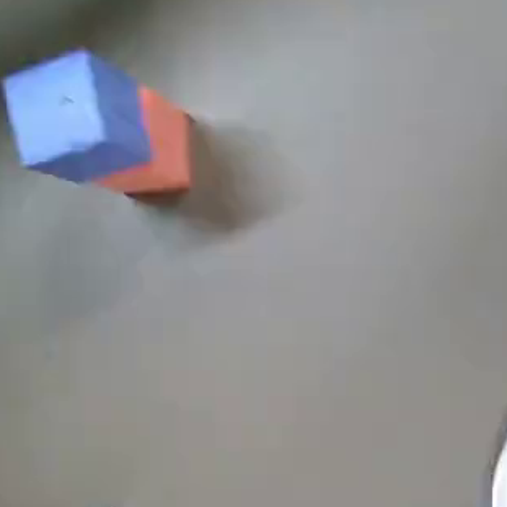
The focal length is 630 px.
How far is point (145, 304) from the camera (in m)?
0.510
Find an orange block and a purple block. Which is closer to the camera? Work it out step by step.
Orange block: at (167, 173), depth ≈ 46.3 cm
Purple block: at (75, 111), depth ≈ 38.1 cm
Compare the depths: 38.1 < 46.3
Answer: purple block
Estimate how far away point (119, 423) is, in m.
0.517
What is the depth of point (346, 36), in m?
0.475
